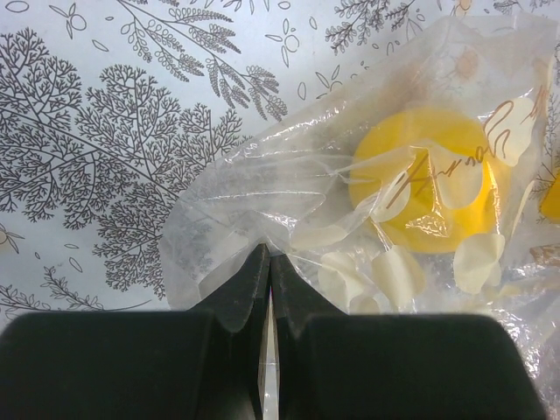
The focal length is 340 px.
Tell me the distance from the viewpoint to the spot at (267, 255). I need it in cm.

~13.0 centimeters

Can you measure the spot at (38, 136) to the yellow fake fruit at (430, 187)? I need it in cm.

~17.3 centimeters

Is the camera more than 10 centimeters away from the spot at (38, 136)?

yes

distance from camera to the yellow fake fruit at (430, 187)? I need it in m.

~0.157 meters

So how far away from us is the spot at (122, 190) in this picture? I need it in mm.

~162 millimeters

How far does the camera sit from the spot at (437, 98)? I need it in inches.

~8.5 inches

